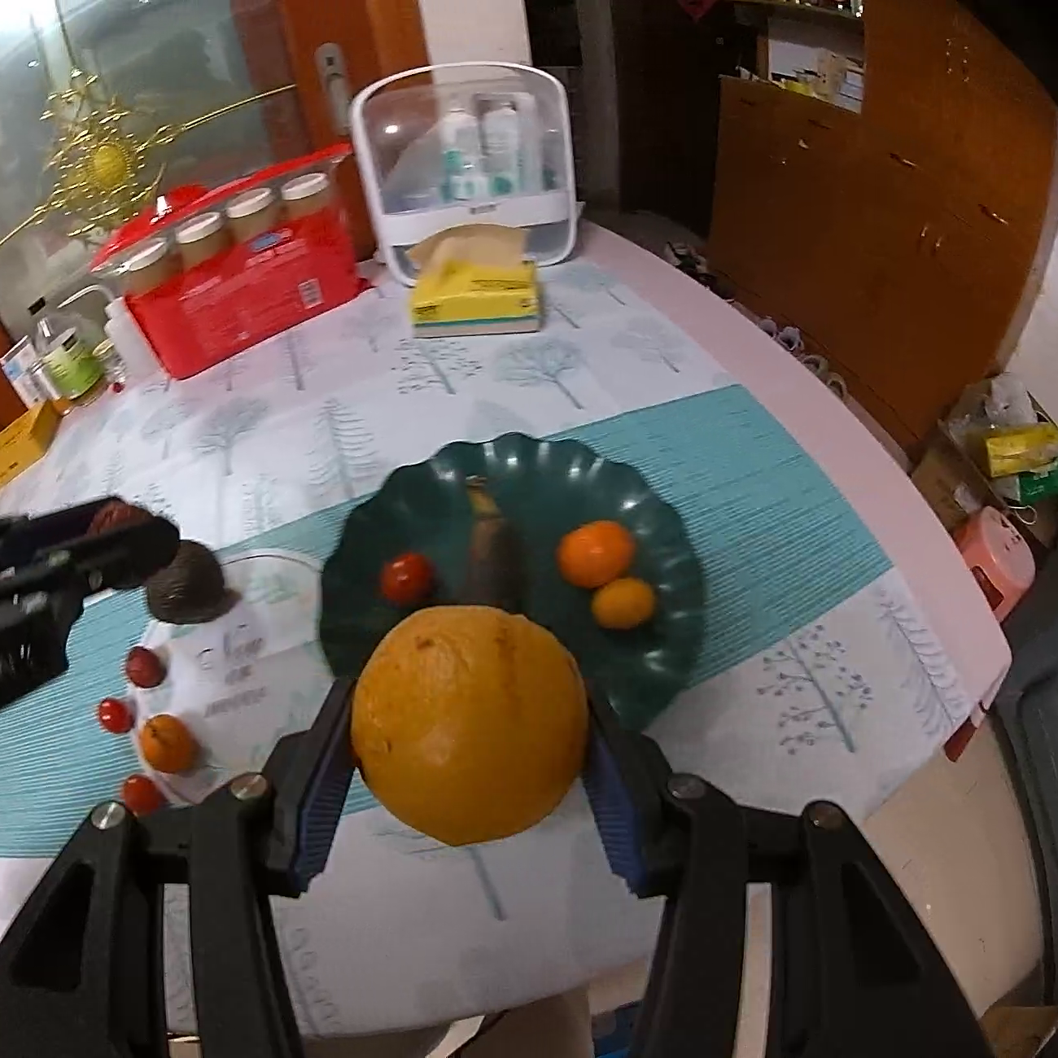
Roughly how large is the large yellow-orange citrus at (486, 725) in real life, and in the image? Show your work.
Physical size ≈ 4.7 cm
Edge pixels: (351, 725), (587, 725)
Size in the image = 587 − 351 = 236 px
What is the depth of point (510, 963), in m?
0.196
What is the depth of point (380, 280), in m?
0.605
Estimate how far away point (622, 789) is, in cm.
7.7
